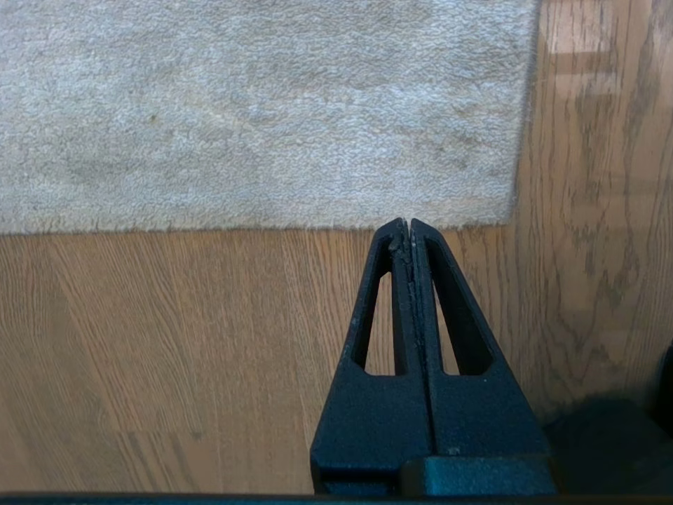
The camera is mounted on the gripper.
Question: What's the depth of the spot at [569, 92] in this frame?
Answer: The depth is 39.9 cm.

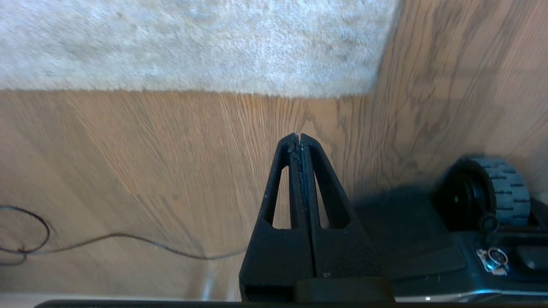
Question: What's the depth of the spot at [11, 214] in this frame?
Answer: The depth is 75.3 cm.

